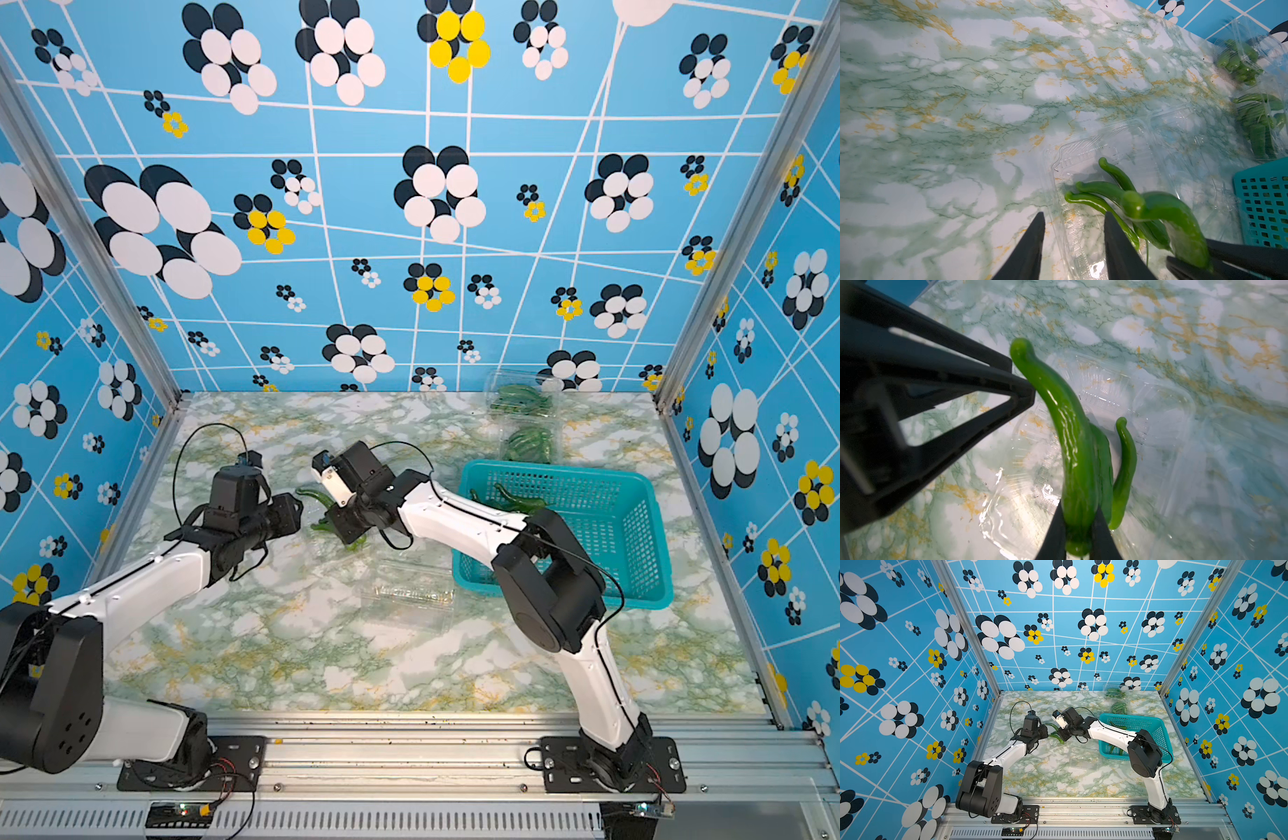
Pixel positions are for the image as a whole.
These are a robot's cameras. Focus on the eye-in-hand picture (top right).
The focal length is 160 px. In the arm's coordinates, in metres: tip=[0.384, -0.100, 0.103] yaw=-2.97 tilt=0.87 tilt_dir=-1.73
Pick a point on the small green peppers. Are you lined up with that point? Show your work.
Small green peppers: at (1094, 201)
Going straight down, the gripper lands at: (1042, 206)
Offset right in the picture ~ 0.059 m
Offset up in the picture ~ 0.005 m
Picture right, in the arm's axes = (cos(yaw), sin(yaw)) = (cos(-2.97), sin(-2.97)) = (-0.985, -0.171)
Picture up, in the arm's axes = (-sin(yaw), cos(yaw)) = (0.171, -0.985)
Move = offset right * picture right + offset up * picture up = 0.059 * (-0.985, -0.171) + 0.005 * (0.171, -0.985) = (-0.057, -0.015) m
Goal = tip + move = (0.384, -0.100) + (-0.057, -0.015) = (0.327, -0.115) m
Length of the move = sqrt((-0.057)**2 + (-0.015)**2) = 0.059 m
Lined up (within 0.02 m)? 0.059 >= 0.02, so no
